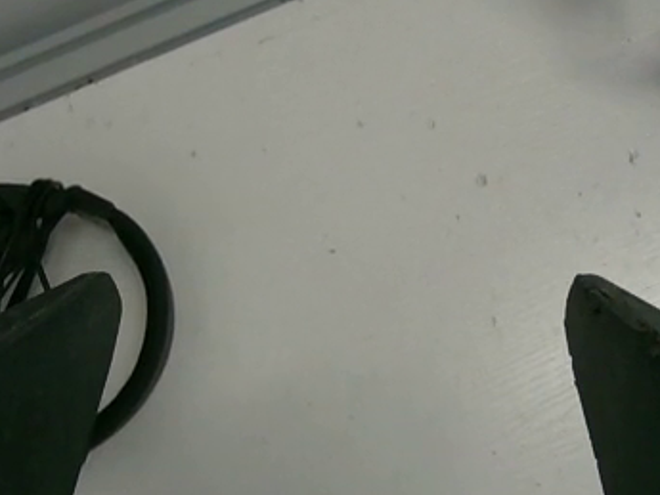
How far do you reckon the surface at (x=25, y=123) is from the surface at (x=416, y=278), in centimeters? Somewhere around 27.3 centimeters.
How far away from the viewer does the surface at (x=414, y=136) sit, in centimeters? About 45.0 centimeters.
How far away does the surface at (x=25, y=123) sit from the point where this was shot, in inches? 19.3 inches from the camera.
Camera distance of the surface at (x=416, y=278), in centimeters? 43.4 centimeters or so.
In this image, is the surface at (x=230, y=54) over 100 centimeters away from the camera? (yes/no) no
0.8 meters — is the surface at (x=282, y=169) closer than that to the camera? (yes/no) yes
